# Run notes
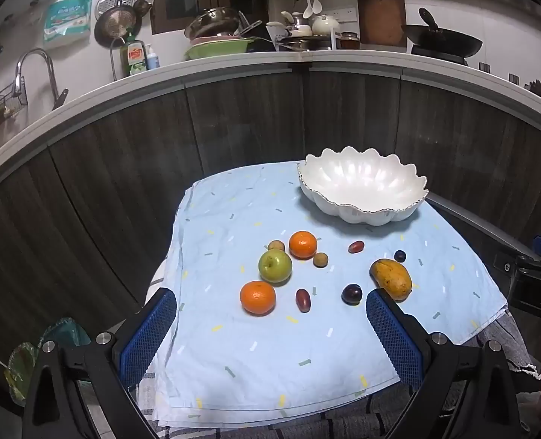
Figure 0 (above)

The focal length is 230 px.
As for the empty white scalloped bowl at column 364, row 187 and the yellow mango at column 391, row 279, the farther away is the empty white scalloped bowl.
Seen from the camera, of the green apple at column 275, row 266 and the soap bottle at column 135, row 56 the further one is the soap bottle.
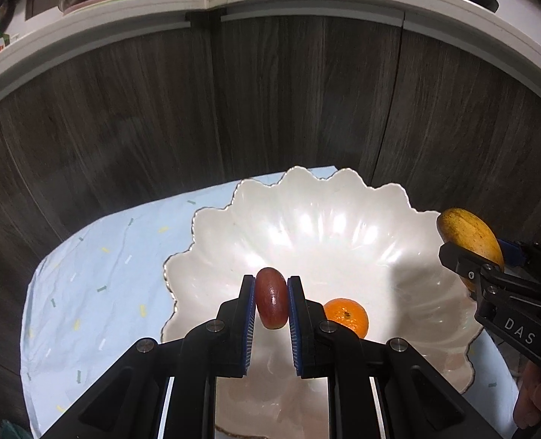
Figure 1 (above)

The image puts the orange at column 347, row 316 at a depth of 16cm.
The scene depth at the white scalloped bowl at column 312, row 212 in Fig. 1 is 27cm.
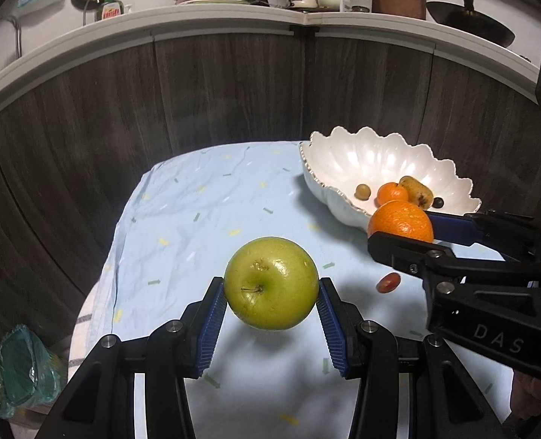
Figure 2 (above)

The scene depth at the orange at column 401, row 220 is 12cm.
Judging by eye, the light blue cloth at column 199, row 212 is 31cm from the camera.
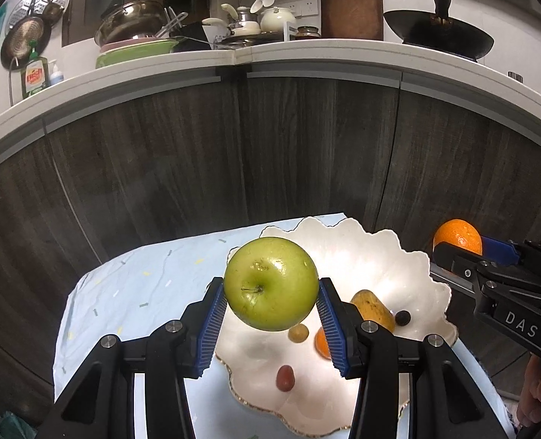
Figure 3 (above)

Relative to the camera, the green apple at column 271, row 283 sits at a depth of 10cm.
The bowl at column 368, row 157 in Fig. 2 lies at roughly 40cm from the camera.
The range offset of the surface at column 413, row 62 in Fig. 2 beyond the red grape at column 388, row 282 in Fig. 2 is 15cm.
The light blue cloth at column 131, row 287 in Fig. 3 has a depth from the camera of 31cm.
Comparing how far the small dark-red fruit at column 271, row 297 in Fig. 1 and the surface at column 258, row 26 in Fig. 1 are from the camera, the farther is the surface at column 258, row 26 in Fig. 1.
